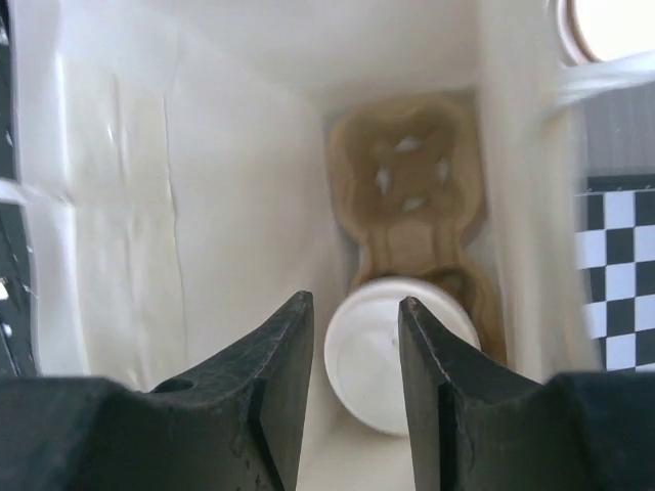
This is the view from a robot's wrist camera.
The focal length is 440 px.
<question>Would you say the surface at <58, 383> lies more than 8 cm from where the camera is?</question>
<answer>No</answer>
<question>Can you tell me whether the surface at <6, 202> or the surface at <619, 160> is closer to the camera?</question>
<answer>surface at <6, 202></answer>
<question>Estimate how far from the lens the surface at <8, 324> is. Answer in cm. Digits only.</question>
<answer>33.9</answer>
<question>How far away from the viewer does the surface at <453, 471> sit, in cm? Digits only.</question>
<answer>6.1</answer>
